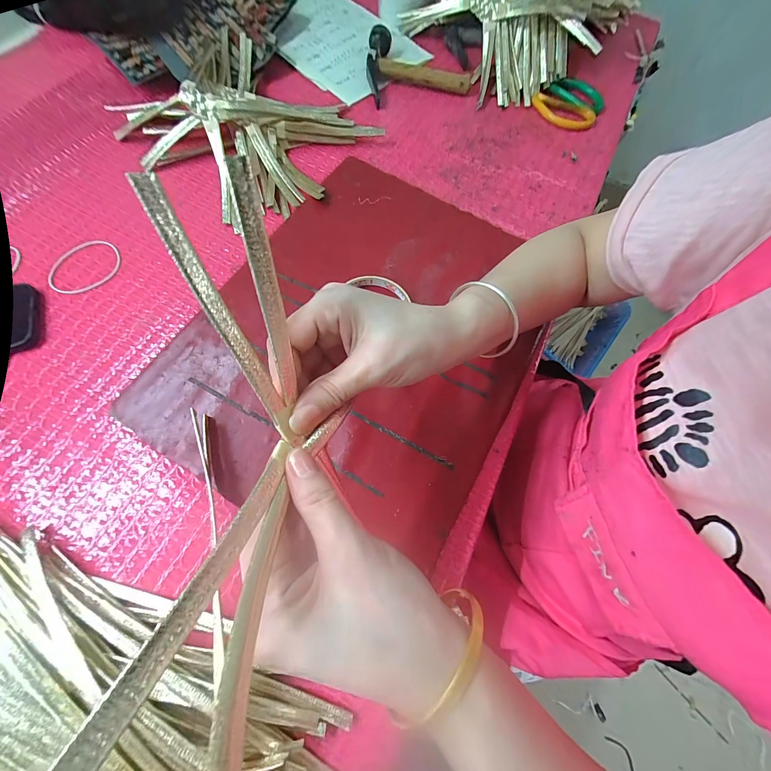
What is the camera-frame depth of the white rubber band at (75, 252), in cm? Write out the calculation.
Edge pixels: (48, 286), (119, 250)
Physical span across the line of sight: about 8.6 cm
Span in the image = sqrt((119 - 48)^2 + (286 - 250)^2) = 80 px
Focal length: about 330 px
Distance = focal length * physical span / span in the image = 330 * 8.6 / 80 = 35.5 cm
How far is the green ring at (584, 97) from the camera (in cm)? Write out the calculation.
Edge pixels: (549, 85), (604, 107)
Physical span across the line of sight: about 8.8 cm
Span in the image = sqrt((604 - 549)^2 + (107 - 85)^2) = 59 px
Distance = focal length * physical span / span in the image = 330 * 8.8 / 59 = 49.2 cm
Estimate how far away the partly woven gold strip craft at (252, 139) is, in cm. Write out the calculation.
Edge pixels: (106, 107), (383, 134)
Physical span across the line of sight: about 34.4 cm
Span in the image = sqrt((383 - 106)^2 + (134 - 107)^2) = 278 px
Distance = focal length * physical span / span in the image = 330 * 34.4 / 278 = 40.8 cm
